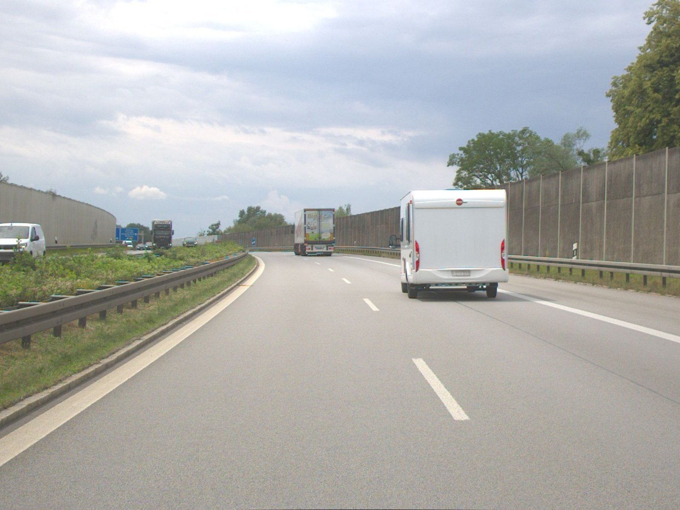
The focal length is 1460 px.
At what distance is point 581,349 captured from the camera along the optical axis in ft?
62.6

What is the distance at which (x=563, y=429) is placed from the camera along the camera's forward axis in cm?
1148

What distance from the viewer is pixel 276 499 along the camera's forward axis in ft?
27.8

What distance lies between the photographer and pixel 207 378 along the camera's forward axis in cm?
1577

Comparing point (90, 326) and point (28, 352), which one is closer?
point (28, 352)

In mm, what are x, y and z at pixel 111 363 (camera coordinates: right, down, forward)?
(-2623, 1237, 16727)

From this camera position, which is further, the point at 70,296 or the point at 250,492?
the point at 70,296

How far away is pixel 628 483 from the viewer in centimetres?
893

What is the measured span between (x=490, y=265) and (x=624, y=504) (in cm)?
2518

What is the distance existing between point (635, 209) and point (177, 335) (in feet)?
102

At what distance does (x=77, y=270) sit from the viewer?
944 inches

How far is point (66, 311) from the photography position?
54.5 feet

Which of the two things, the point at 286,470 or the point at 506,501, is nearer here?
the point at 506,501

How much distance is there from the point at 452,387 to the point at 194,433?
13.2ft

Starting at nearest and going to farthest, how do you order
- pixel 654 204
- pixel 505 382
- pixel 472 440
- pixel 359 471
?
pixel 359 471, pixel 472 440, pixel 505 382, pixel 654 204

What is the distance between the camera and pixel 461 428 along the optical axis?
11572 millimetres

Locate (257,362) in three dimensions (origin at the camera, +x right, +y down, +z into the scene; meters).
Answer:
(-1.02, 1.32, 17.96)

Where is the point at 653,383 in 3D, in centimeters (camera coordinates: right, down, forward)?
(321, 131, 1491)

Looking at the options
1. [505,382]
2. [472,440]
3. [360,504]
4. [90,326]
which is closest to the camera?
[360,504]

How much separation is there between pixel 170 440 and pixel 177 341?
10.5 m

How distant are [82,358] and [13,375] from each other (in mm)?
2342

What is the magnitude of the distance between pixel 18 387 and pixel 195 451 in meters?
3.42

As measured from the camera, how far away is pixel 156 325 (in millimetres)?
22389
